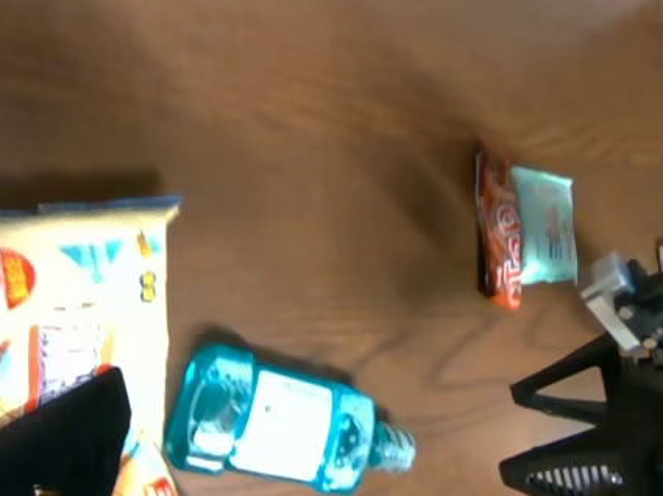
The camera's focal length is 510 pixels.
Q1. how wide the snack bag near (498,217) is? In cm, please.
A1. 4.2

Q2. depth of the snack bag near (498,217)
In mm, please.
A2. 511

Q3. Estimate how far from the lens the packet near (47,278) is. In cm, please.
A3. 25.7

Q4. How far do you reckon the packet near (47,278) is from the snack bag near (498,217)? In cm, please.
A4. 39.0

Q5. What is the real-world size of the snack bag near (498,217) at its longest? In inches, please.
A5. 6.3

